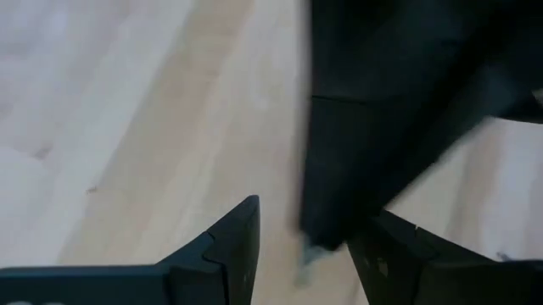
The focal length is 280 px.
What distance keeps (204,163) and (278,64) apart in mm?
92

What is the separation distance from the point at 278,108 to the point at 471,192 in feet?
0.462

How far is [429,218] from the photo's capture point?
17.6 cm

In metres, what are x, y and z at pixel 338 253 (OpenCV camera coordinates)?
(0.040, 0.062, 0.173)

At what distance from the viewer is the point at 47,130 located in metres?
0.200

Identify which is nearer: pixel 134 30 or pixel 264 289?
pixel 264 289

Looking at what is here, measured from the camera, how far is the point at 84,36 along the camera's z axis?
0.722ft

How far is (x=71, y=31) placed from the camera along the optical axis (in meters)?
0.222

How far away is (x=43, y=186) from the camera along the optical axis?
0.190m

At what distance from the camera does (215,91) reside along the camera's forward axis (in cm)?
20.4

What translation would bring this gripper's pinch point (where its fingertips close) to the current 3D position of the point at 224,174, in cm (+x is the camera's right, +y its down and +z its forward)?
(-4.4, -0.6, 7.8)

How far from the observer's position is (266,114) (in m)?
0.198

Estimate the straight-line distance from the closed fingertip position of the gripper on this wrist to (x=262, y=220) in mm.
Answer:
76

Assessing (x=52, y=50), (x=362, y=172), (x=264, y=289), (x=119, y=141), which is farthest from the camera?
(x=52, y=50)

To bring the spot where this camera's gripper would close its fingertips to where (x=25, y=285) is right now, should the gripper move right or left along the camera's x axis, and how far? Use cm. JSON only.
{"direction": "left", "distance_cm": 4.2}

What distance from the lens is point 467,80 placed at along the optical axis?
5.7 centimetres

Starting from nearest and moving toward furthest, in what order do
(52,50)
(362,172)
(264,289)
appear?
(362,172) → (264,289) → (52,50)

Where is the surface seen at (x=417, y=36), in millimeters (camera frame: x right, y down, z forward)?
(27, -22, 51)

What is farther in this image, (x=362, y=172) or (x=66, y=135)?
(x=66, y=135)

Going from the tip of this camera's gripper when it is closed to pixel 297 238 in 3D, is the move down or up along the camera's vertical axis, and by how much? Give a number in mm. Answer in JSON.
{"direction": "down", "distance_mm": 34}

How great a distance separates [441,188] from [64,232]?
9.95 inches

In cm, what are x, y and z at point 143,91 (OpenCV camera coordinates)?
(-9.8, -4.9, 20.6)

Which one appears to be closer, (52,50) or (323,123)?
(323,123)

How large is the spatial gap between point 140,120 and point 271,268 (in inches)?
5.48

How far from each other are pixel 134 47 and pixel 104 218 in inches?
5.18

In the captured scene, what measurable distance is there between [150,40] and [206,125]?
8.8 cm

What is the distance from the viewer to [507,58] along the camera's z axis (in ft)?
0.187
